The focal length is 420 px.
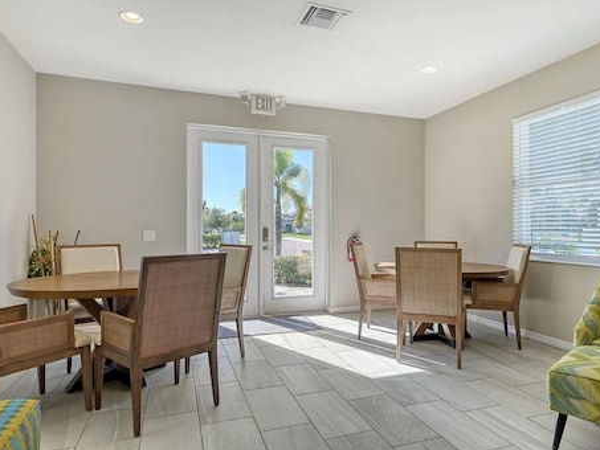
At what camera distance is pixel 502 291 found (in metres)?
3.60

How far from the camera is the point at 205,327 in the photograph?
2.52 m

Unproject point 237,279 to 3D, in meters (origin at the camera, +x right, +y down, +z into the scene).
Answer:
(-0.54, 0.49, 3.73)

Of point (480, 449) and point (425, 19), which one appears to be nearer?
point (480, 449)

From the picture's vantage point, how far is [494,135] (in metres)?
4.40

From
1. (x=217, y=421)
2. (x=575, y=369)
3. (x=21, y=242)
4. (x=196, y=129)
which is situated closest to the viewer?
(x=575, y=369)

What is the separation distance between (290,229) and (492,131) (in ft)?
8.51

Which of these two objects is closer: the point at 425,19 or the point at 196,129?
the point at 425,19

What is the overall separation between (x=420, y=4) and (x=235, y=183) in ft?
9.53

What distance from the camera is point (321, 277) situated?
17.5ft

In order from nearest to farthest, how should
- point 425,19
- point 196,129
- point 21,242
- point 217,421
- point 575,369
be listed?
point 575,369, point 217,421, point 425,19, point 21,242, point 196,129

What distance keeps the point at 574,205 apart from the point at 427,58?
1859 mm

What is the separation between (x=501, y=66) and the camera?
3.79 m

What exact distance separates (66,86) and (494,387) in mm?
4705

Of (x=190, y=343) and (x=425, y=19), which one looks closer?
(x=190, y=343)

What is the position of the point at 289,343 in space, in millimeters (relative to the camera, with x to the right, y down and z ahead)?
(-91, 1111, 3926)

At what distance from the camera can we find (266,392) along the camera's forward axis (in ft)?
9.14

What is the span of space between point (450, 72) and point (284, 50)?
1.64 m

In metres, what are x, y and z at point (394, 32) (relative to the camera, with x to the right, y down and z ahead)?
(0.73, -1.50, 3.19)

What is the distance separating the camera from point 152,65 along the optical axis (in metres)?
4.00

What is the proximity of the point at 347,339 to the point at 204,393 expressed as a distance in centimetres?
163

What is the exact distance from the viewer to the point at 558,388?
1.94 meters

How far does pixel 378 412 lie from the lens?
2.44 meters
